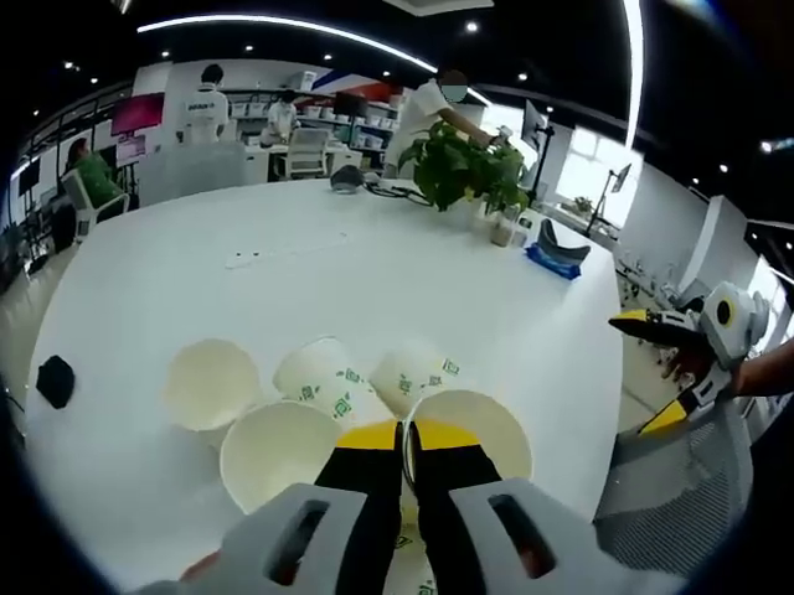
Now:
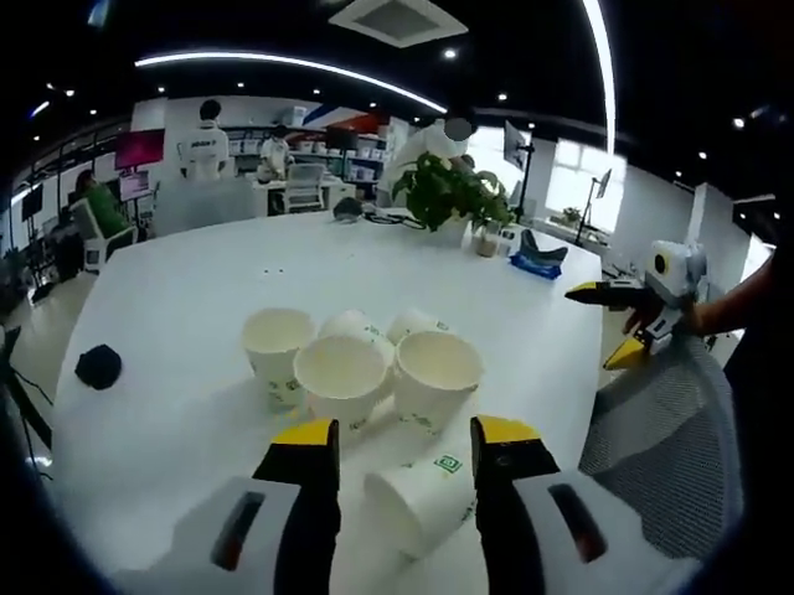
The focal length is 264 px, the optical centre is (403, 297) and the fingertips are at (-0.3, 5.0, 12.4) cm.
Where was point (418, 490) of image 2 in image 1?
out of view
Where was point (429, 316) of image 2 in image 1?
[434, 349]
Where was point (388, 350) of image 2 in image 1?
[374, 408]
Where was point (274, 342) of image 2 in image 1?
[207, 398]
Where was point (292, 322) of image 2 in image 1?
[230, 363]
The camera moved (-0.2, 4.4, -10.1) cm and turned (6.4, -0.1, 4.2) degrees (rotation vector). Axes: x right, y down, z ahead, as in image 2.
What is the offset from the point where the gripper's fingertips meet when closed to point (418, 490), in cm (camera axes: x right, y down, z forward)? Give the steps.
Same point in image 1: out of view, so can't triangulate
Depth ≈ 13.6 cm
Right of the camera ≈ 1.0 cm
Down from the camera ≈ 12.4 cm
From the fingertips = (right, down, depth) − fingertips = (1.0, 12.4, 13.6) − (-0.3, 5.0, 12.4) = (1.3, 7.4, 1.2) cm
Would closing now pinch that exact spot? no
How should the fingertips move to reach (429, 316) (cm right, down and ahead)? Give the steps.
Same point in image 1: (434, 349)
Lens distortion: small
With the camera's turn undone = (434, 349) rotated by (-6.4, 0.1, -4.2) degrees = (440, 378)
Shift in y = 378 − 316 = 62 px
Pixels from centre = 378 − 297 = 81 px
Depth = (focal length × move down − pixels from centre × move ahead) ÷ shift = (264 × 4.4 − 81 × (-10.1)) ÷ 62 = (1161.6 − (-818.1)) ÷ 62 = 1979.7 ÷ 62 = 31.9 cm
Right of the camera ≈ 3.3 cm
Down from the camera ≈ 2.3 cm
From the fingertips = (right, down, depth) − fingertips = (3.3, 2.3, 31.9) − (-0.3, 5.0, 12.4) = (3.6, -2.7, 19.5) cm
Would closing now pinch that exact spot? no
